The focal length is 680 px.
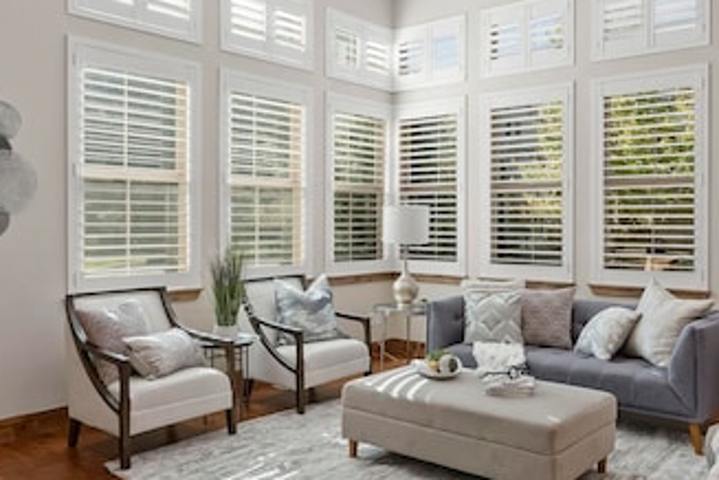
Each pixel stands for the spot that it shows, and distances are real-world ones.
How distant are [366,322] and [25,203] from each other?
2453 mm

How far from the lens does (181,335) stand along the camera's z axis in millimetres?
4490

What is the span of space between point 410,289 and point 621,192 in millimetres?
1997

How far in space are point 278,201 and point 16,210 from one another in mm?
2022

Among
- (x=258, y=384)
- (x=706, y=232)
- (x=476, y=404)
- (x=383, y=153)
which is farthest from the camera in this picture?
(x=383, y=153)

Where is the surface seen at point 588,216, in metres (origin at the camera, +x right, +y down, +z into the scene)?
(1.92, -0.19, 5.41)

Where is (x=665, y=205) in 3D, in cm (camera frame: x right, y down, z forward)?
(237, -26, 495)

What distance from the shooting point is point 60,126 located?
4.71 metres

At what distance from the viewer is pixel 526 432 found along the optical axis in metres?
3.11

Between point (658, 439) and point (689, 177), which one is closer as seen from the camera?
point (658, 439)

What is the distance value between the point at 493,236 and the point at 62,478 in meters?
3.74

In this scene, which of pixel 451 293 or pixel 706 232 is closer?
pixel 706 232

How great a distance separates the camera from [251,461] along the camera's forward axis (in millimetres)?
3978

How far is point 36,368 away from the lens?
4674mm

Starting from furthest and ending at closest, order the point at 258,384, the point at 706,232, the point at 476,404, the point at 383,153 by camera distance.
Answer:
1. the point at 383,153
2. the point at 258,384
3. the point at 706,232
4. the point at 476,404

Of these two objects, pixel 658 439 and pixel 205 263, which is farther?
pixel 205 263

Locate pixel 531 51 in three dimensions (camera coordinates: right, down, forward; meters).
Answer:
(1.53, -1.67, 5.76)

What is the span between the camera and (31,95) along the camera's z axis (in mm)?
4586

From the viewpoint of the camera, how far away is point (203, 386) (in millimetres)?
4272

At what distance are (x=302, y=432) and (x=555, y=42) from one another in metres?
3.74

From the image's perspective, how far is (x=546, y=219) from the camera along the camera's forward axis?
5.70 meters

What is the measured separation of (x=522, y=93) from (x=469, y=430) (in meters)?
3.46

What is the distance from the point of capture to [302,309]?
5.28m
